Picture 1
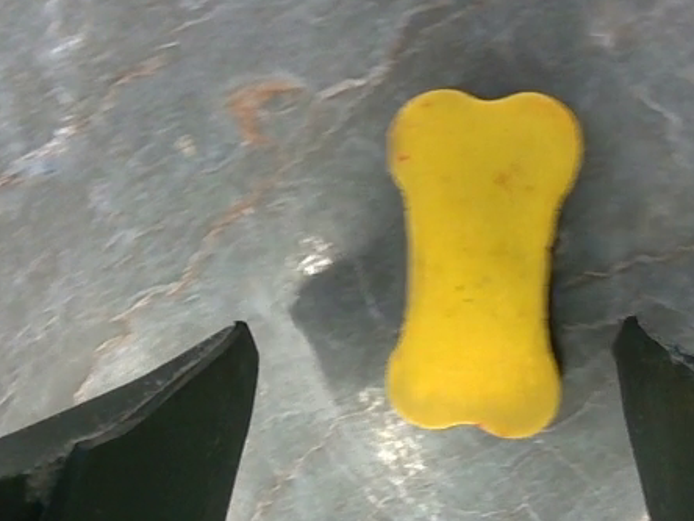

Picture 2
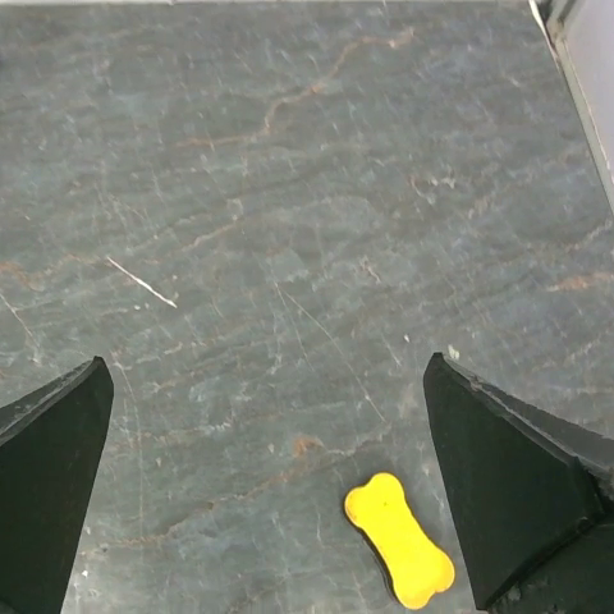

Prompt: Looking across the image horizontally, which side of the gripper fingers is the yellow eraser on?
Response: right

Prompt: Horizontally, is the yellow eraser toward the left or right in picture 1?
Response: right

